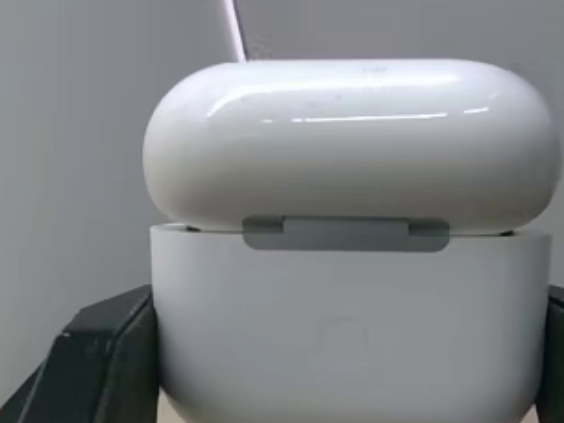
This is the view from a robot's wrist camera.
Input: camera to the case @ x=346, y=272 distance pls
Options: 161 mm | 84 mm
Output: 84 mm
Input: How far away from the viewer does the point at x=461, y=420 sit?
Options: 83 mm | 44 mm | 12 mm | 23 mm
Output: 83 mm
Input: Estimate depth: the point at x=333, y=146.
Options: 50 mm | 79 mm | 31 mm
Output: 79 mm
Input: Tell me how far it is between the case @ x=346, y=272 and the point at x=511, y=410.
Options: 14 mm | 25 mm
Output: 25 mm
